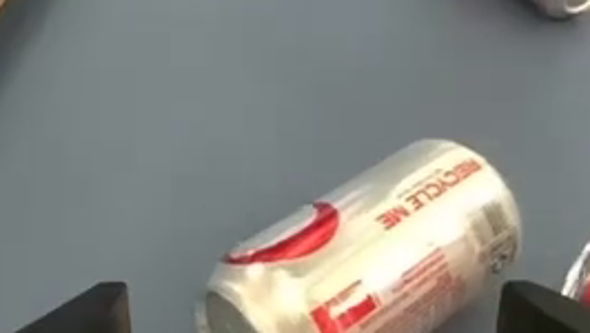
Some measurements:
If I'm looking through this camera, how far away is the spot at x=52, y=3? 41.9 cm or so.
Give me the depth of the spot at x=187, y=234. Somewhere near 31.2 cm.
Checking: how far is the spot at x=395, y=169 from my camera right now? The spot at x=395, y=169 sits about 27.3 cm away.
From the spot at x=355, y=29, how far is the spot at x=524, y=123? Around 11.2 cm, point to point.
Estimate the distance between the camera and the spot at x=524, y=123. It's about 39.9 cm away.
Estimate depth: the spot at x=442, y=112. The spot at x=442, y=112 sits about 39.6 cm away.
